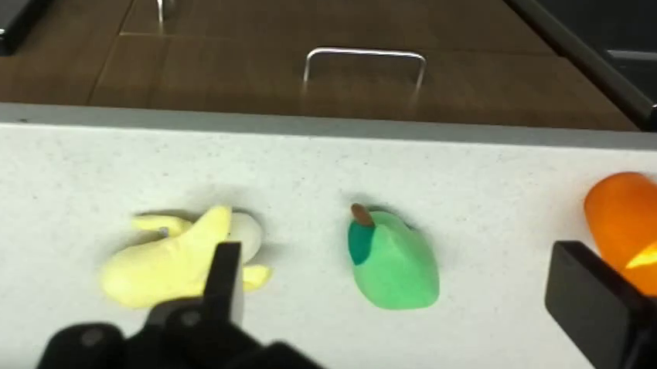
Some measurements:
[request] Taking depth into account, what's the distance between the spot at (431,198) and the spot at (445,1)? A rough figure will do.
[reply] Around 365 millimetres
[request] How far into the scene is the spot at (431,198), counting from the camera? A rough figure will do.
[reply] Around 448 millimetres
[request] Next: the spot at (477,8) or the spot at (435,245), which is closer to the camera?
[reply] The spot at (435,245)
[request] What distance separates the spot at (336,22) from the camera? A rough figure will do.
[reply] Around 622 millimetres
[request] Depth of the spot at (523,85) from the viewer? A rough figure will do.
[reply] Around 540 millimetres
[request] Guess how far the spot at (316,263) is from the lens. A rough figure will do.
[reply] Around 479 millimetres
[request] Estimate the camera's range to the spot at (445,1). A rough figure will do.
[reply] Around 717 millimetres
